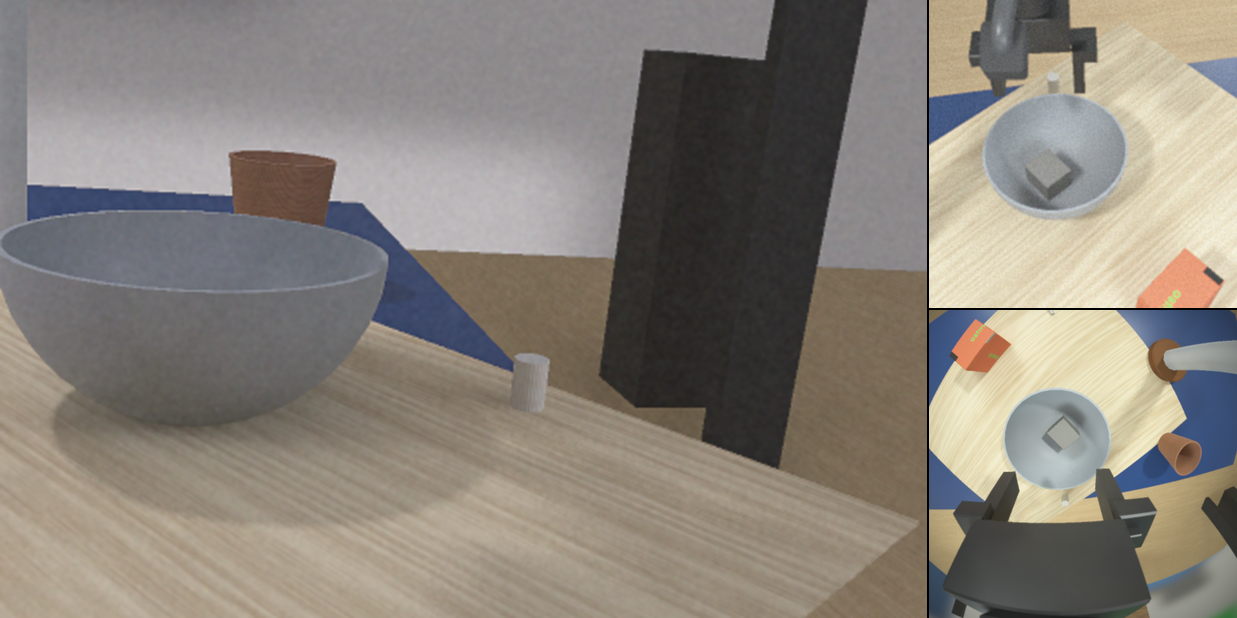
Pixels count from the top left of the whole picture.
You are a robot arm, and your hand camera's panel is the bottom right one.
Operator: Is the block @ (1064, 433) more distant from the camera than 20 centimeters? (yes/no)
Robot: yes
Operator: As seen in the photo, which lies farther from the camera: the box @ (979, 348) or the cup @ (1185, 456)?
Robot: the cup
Operator: Range to the bowl @ (1043, 451) in cm?
Robot: approximately 30.2 centimeters
Operator: What depth does the camera see the cap @ (1065, 500) at in cm?
Robot: approximately 34.5 centimeters
Operator: Please report how much more distance separates the camera from the point at (1180, 482) than from the point at (1092, 402). (in cm)
Robot: approximately 132.7 centimeters
Operator: Please determine how far apart the block @ (1064, 433) and the point at (1190, 344) are. (in cm)
Robot: approximately 35.5 centimeters
Operator: Need depth of the point at (1197, 461) from the camera. (in cm)
Robot: approximately 26.4 centimeters
Operator: Which has the larger distance to the camera, the point at (1035, 488) or the point at (1123, 422)?
Robot: the point at (1035, 488)
